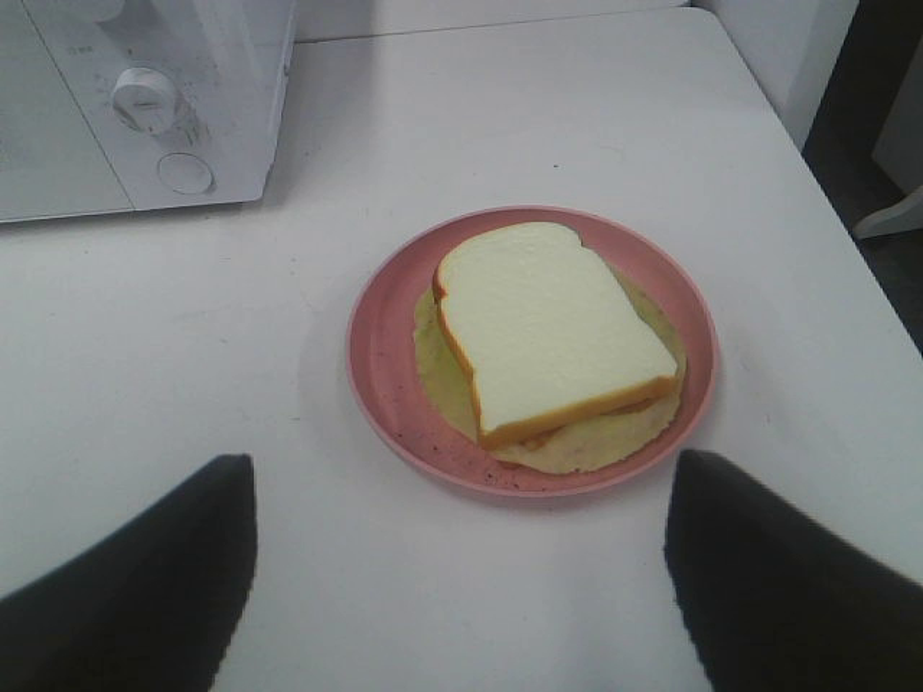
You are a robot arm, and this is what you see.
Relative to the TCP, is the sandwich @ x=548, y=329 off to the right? yes
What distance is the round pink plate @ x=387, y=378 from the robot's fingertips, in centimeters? ~30.5 centimeters
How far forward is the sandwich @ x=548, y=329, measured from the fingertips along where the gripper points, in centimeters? ~25.3 centimeters
